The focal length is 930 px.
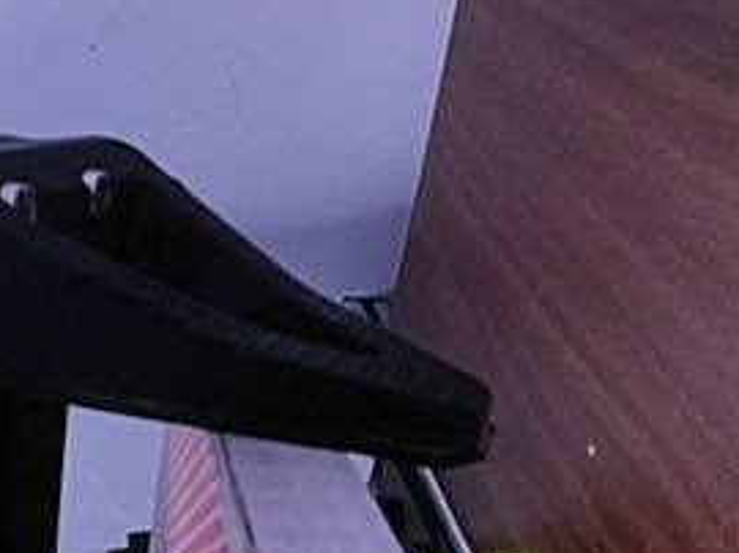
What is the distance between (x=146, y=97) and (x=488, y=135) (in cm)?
19.5

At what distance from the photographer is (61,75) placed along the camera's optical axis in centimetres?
47.3

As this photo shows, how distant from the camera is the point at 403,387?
11.2 cm

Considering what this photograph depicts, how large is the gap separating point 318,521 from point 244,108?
1.433ft

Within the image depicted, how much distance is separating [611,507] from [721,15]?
0.553ft

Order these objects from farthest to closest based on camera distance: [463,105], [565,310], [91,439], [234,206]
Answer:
[91,439]
[234,206]
[463,105]
[565,310]

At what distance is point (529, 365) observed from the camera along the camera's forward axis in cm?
37.3

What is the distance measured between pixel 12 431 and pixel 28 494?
0.01m

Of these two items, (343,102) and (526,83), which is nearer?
(526,83)

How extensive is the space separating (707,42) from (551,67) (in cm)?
9.7

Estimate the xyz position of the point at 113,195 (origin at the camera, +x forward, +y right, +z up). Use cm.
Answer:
(13.6, -3.8, 1.2)

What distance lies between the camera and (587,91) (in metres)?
0.34

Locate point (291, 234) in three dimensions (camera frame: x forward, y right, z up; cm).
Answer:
(55.9, -4.7, 2.6)

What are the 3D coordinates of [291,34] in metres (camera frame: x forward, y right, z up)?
(0.489, -0.041, 0.131)

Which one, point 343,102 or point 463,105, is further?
point 343,102

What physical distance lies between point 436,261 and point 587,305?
14.1 cm

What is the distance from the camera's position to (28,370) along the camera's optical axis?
9.9cm

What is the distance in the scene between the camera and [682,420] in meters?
0.28

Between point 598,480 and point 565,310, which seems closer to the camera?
point 598,480

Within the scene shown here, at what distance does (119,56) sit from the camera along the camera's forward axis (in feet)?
1.56

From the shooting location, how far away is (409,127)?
534 mm

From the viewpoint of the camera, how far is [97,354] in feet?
0.33

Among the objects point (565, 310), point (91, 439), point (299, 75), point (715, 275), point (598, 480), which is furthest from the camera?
point (91, 439)
